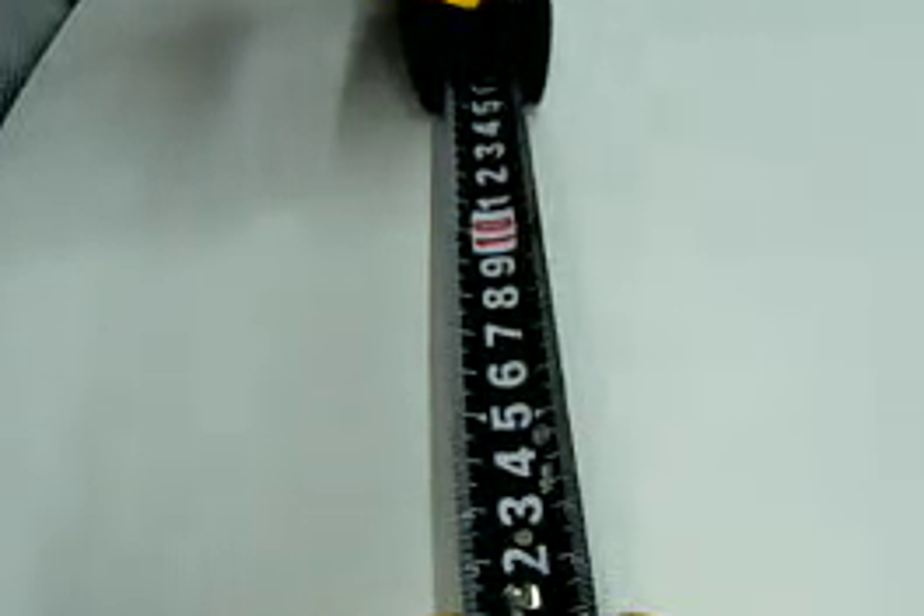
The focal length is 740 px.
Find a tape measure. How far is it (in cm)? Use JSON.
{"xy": [519, 523], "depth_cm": 11.9}
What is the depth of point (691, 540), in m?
0.14
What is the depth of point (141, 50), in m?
0.28
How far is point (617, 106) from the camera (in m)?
0.24
